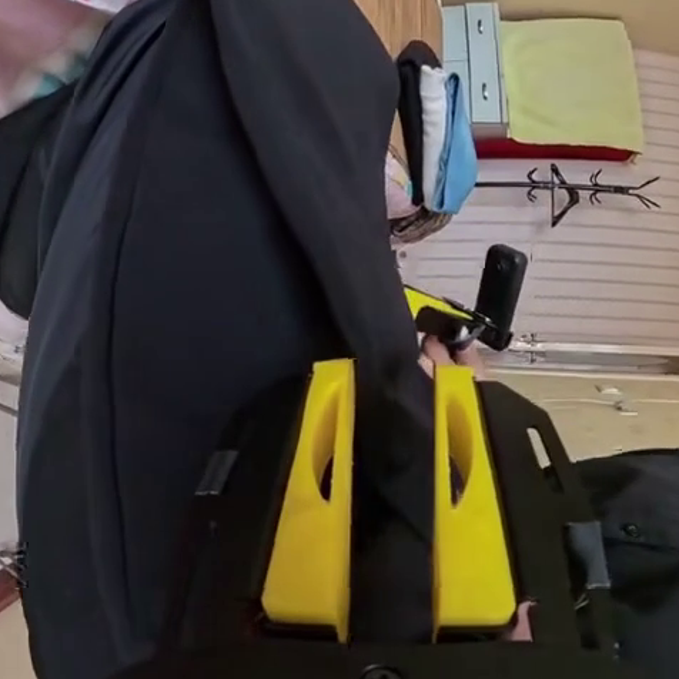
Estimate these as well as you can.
> Quick one: depth of point [618, 237]? Give it in cm.
222 cm
> Between point [488, 92] and point [561, 264], which is further from where the shot was taken?
Point [561, 264]
> distance camera point [457, 174]
Give it in cm.
89 cm
> the depth at point [535, 276]? Give it in cm.
247 cm
> Please estimate how far point [535, 276] lies from point [488, 92]. Give it in cm.
123 cm
> Quick one: depth of point [612, 280]? Give it in cm.
229 cm
> how far away is point [484, 221] from the camera in this shot
Give it in cm.
254 cm
